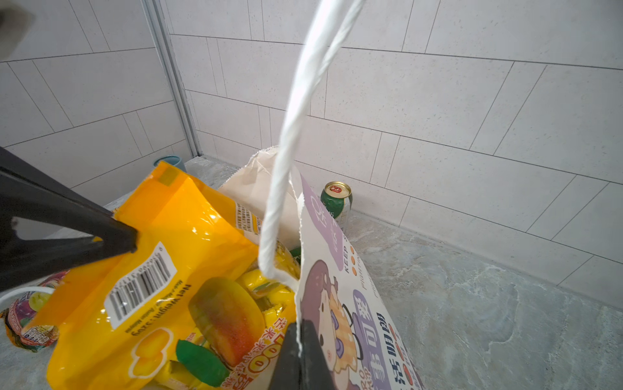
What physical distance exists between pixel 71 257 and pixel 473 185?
568 millimetres

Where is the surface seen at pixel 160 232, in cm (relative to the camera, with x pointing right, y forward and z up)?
(-8.9, 14.0, -1.3)

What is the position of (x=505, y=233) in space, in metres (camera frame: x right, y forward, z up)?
(0.418, 0.444, -0.043)

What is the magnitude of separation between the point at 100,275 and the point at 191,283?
7.3 centimetres

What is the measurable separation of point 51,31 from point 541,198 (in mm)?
1009

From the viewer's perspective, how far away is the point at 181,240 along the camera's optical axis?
5.11 inches

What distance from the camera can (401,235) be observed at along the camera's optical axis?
20.18 inches

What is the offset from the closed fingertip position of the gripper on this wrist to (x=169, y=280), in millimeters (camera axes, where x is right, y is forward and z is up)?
(-74, 31, 13)

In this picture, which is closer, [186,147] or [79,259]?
[79,259]

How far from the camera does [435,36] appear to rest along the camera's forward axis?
0.348 m

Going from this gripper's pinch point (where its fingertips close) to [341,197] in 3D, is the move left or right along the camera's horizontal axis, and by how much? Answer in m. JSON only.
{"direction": "right", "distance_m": 0.081}

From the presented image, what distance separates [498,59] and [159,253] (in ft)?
1.605

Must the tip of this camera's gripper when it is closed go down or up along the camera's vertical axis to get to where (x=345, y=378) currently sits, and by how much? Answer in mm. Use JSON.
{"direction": "down", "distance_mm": 17}

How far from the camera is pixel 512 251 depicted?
1.494ft

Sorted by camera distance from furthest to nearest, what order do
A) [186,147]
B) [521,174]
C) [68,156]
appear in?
1. [186,147]
2. [68,156]
3. [521,174]

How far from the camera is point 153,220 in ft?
0.477

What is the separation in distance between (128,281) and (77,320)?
0.045 metres

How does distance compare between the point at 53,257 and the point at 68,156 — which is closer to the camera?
the point at 53,257

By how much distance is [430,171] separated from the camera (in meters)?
0.458

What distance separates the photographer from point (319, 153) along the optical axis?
572mm

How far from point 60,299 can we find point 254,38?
1.824 feet

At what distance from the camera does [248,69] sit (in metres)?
0.548

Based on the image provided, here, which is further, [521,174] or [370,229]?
[370,229]

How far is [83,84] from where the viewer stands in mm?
525

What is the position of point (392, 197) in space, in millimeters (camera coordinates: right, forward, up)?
(224, 531, 28)

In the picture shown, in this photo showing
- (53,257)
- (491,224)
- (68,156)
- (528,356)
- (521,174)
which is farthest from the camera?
(68,156)

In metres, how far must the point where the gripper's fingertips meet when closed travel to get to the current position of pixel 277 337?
0.051
